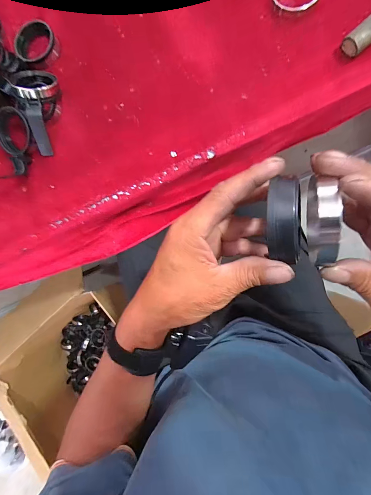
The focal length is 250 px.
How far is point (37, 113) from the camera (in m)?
0.37
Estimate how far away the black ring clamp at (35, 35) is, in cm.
42.3
